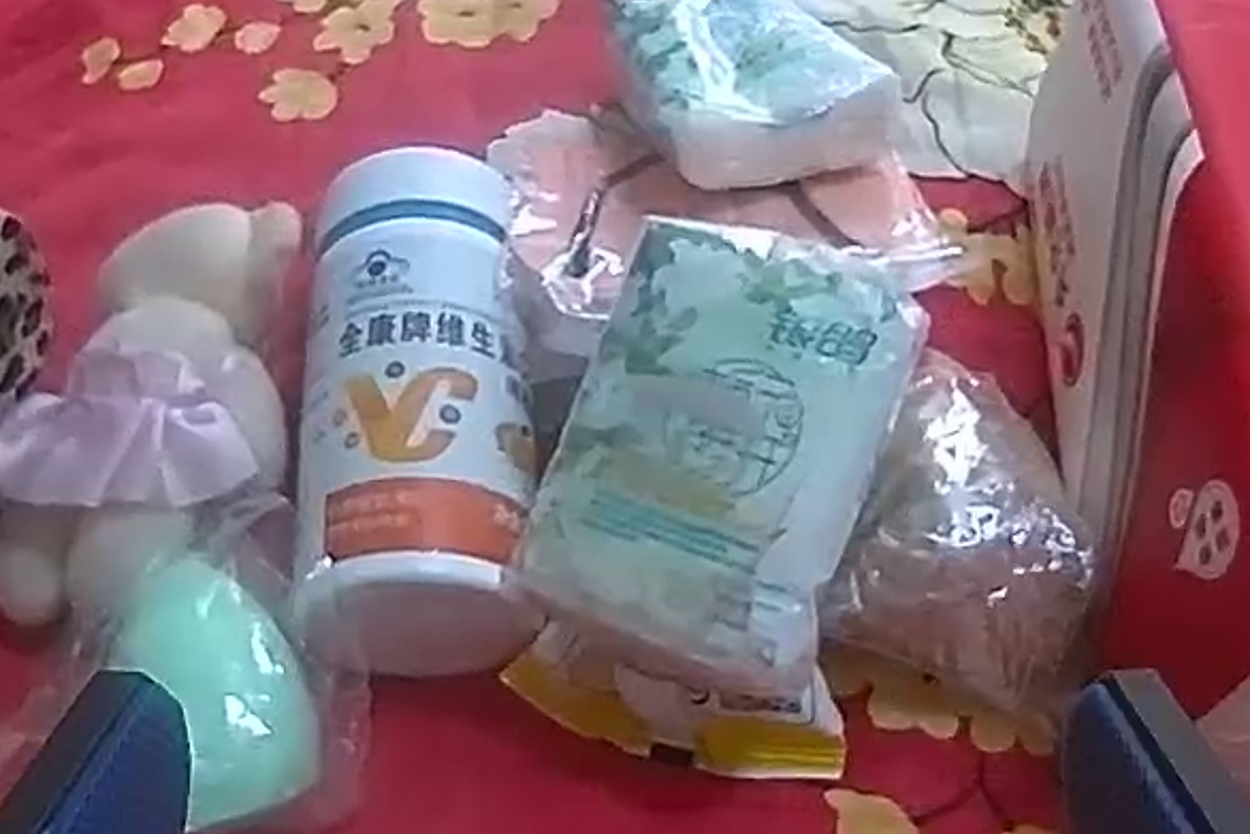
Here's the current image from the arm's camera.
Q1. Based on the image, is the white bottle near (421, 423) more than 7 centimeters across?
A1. nope

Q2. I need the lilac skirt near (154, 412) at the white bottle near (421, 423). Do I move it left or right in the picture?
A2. right

